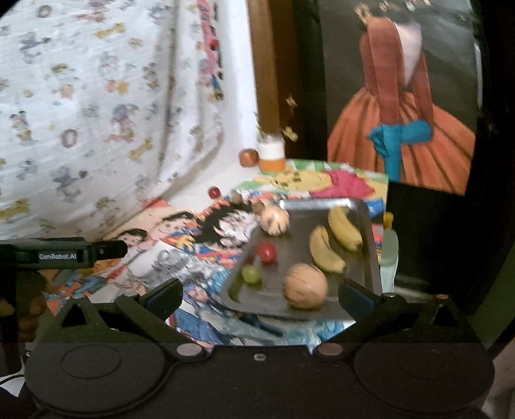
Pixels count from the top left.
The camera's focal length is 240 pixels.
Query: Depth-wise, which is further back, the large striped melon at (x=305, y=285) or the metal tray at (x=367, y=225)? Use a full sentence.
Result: Between the large striped melon at (x=305, y=285) and the metal tray at (x=367, y=225), the greater distance from the camera belongs to the metal tray.
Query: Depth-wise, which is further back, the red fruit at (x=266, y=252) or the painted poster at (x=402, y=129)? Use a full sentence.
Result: Between the red fruit at (x=266, y=252) and the painted poster at (x=402, y=129), the greater distance from the camera belongs to the painted poster.
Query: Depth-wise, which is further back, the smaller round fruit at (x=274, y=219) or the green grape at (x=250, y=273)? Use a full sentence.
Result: Between the smaller round fruit at (x=274, y=219) and the green grape at (x=250, y=273), the greater distance from the camera belongs to the smaller round fruit.
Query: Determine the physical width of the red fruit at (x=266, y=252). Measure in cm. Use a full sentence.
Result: In reality, the red fruit at (x=266, y=252) is 3.0 cm wide.
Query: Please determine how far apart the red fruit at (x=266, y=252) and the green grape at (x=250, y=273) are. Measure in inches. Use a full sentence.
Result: The 3D distance between the red fruit at (x=266, y=252) and the green grape at (x=250, y=273) comes to 1.9 in.
